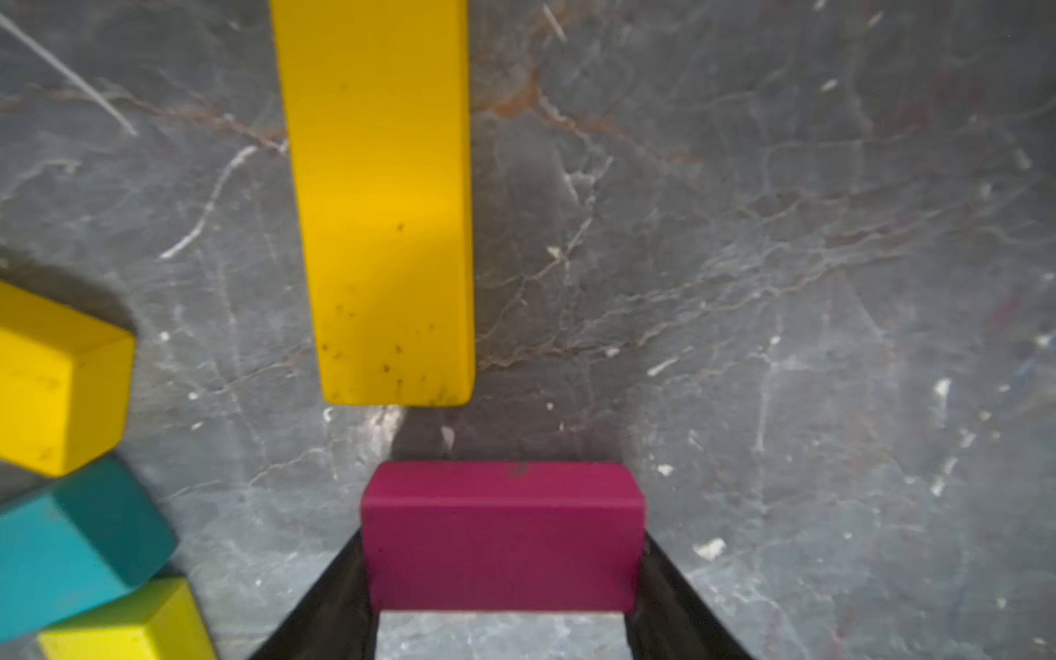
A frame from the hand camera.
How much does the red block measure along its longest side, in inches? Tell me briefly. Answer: Estimated 2.4 inches.
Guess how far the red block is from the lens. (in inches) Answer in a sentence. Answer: It's roughly 3.1 inches from the lens.
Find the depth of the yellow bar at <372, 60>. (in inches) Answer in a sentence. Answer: The depth is 2.3 inches.
